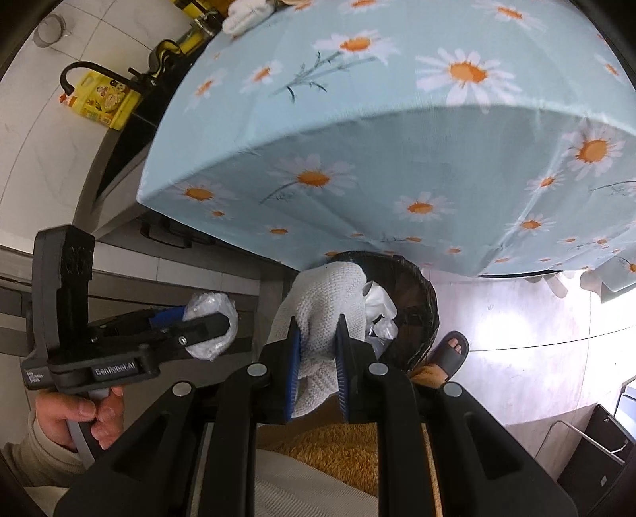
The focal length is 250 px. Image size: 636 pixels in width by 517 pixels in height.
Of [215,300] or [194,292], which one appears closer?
[215,300]

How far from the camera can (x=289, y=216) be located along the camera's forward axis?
0.254 m

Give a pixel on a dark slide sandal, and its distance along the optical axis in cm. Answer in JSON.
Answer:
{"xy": [451, 351], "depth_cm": 71.3}

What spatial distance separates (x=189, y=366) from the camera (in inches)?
30.42

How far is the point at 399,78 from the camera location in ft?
0.300

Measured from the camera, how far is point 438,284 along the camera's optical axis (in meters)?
0.825

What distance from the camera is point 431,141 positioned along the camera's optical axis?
109mm

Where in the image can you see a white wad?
[246,15]

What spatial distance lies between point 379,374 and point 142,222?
1.494ft

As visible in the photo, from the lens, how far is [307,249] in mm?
397

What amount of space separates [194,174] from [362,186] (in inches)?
5.03

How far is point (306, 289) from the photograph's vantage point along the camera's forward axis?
12.7cm

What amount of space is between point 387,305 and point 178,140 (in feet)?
1.510

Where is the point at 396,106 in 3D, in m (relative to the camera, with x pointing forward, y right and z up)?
(0.092, 0.038, 0.073)

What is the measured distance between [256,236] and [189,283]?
0.621m

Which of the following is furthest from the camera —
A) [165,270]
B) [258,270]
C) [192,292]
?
[258,270]

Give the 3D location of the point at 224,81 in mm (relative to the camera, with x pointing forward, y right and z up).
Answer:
(173, -86, 174)

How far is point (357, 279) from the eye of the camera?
0.436 feet

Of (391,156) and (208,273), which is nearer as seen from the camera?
(391,156)
